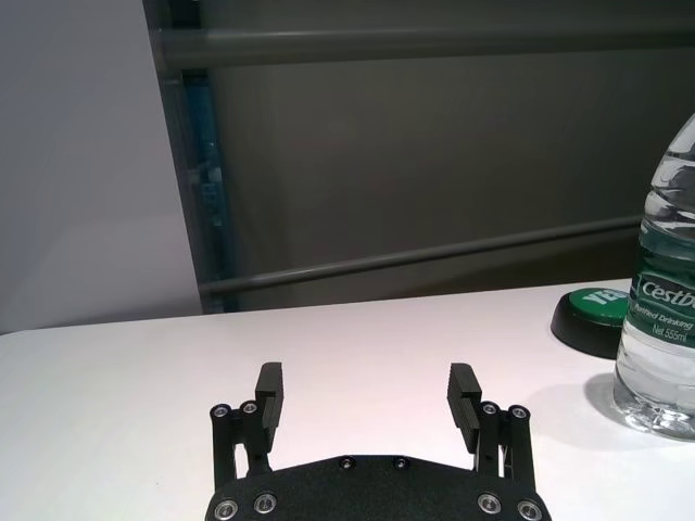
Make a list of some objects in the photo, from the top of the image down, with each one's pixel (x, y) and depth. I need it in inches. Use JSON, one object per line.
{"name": "green push button", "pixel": [607, 306], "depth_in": 14.9}
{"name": "clear plastic water bottle", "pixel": [654, 388], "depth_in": 10.7}

